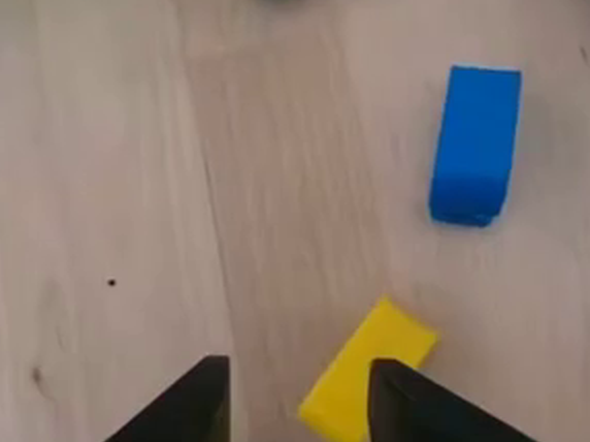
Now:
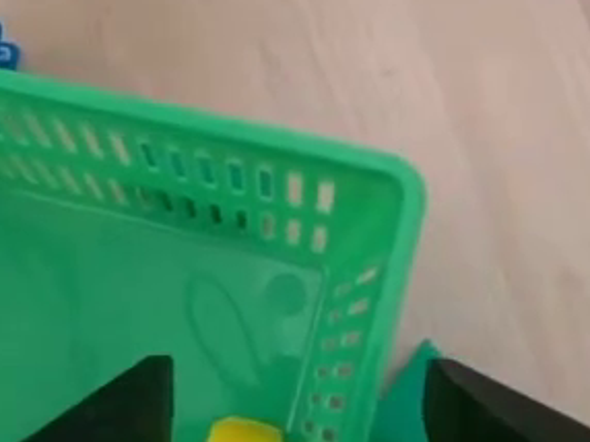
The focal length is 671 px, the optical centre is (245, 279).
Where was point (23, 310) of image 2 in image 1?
out of view
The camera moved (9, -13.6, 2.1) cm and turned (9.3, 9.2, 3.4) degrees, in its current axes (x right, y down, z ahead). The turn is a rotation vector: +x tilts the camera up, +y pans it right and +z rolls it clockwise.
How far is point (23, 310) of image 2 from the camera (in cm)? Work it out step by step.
Same point in image 1: out of view, so can't triangulate
Depth by eye ≈ 18.9 cm
